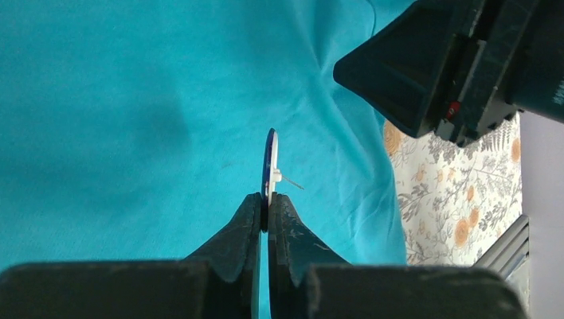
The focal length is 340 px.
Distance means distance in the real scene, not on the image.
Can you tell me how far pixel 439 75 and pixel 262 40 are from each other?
129 millimetres

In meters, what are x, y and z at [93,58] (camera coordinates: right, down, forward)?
(-0.099, -0.053, 0.175)

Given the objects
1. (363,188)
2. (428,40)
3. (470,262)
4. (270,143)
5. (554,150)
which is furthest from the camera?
(554,150)

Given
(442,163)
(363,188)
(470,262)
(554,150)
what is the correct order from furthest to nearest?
(554,150) → (470,262) → (442,163) → (363,188)

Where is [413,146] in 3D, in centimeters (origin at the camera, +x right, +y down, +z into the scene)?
(14.4, -1.4, 37.8)

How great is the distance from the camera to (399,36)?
17.7 centimetres

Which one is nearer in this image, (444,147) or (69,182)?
(69,182)

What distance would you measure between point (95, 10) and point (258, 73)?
0.347 ft

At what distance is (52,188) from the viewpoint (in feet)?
0.548

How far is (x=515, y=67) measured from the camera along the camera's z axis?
140mm

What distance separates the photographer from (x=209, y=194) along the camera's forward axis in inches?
8.76

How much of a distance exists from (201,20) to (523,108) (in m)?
0.180

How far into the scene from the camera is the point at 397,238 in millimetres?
355

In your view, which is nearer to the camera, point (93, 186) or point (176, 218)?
point (93, 186)

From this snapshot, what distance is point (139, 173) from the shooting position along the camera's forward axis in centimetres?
19.4

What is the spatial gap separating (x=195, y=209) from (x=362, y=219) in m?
0.168

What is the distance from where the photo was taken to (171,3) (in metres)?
0.198

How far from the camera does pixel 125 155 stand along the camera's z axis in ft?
0.620

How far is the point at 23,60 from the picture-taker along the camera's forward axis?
157mm

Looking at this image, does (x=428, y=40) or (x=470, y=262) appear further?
(x=470, y=262)

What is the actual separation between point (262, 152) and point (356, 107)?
0.359ft

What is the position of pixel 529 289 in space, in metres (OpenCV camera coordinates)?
(0.474, 0.249, 0.661)

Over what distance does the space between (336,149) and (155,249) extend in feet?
0.545
